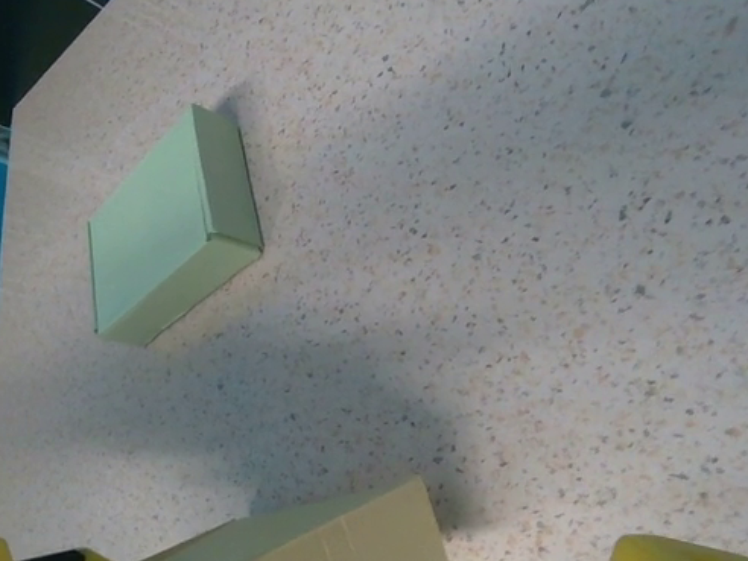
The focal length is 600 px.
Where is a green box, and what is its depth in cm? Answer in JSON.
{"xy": [174, 233], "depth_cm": 38.2}
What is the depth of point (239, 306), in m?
0.39
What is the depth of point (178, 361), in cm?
43.3
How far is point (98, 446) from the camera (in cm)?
50.3
